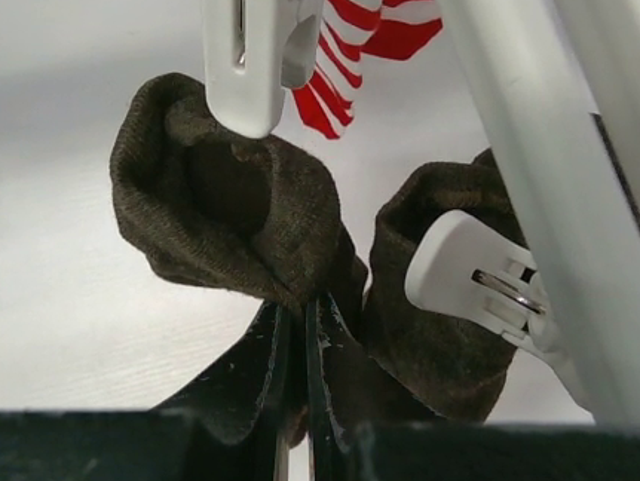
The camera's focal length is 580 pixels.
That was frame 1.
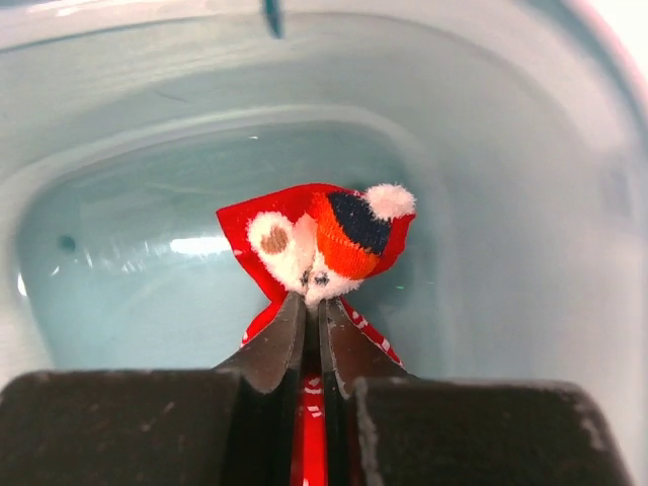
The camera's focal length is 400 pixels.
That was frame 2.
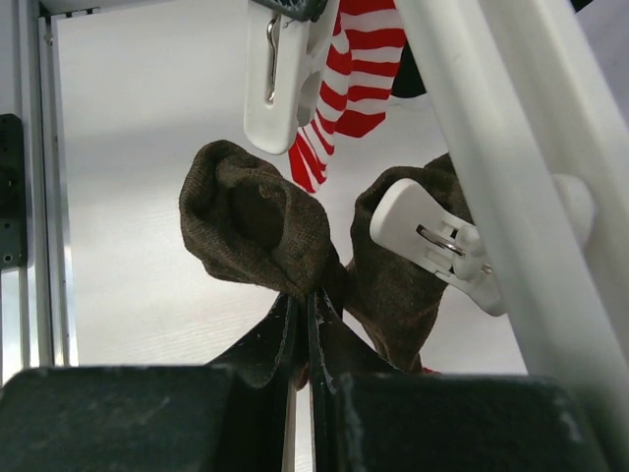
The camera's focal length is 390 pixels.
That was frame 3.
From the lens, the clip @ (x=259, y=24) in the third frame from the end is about 9.4cm away.
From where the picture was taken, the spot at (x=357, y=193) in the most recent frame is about 47.3cm away.
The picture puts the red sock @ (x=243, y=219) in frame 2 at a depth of 13.5cm.
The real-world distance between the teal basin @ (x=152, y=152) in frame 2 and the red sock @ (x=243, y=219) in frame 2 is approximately 6.0cm.
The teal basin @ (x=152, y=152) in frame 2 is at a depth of 16.3cm.
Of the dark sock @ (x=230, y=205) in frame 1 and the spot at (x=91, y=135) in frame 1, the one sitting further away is the spot at (x=91, y=135) in frame 1.
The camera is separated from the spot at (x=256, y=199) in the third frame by 13.3cm.
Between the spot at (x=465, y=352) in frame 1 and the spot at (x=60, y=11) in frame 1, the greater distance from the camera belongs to the spot at (x=60, y=11) in frame 1.
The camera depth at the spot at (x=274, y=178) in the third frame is 13.1cm.
